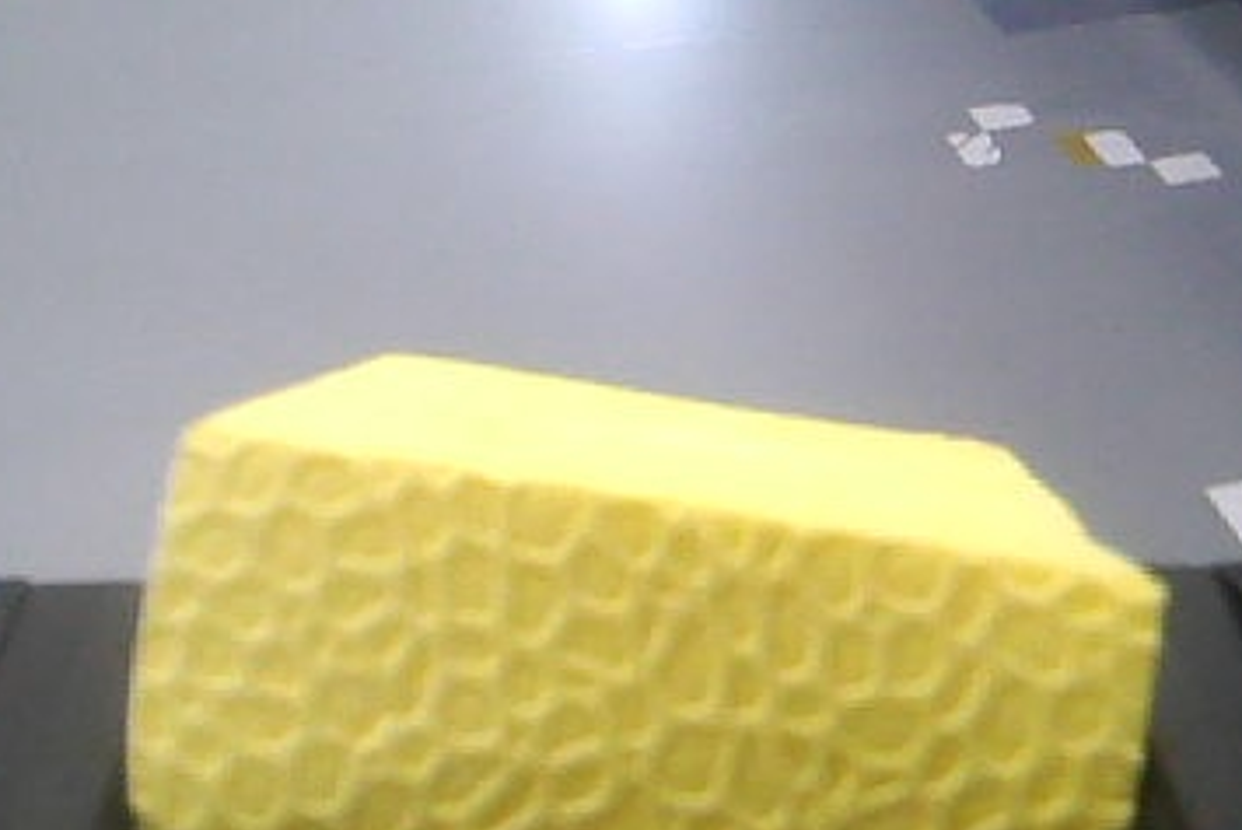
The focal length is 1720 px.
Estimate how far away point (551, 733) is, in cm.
8.7
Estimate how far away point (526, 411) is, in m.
0.099
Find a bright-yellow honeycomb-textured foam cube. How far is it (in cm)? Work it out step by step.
Position in the image: (617, 751)
Opposite edges: (131, 737), (1142, 737)
Span in the image = 1142 − 131 = 1011 px
Actual span ≈ 5.2 cm
Depth = focal length × actual span / span in the image = 1720 × 5.2 / 1011 = 8.8 cm
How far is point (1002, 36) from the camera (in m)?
2.175
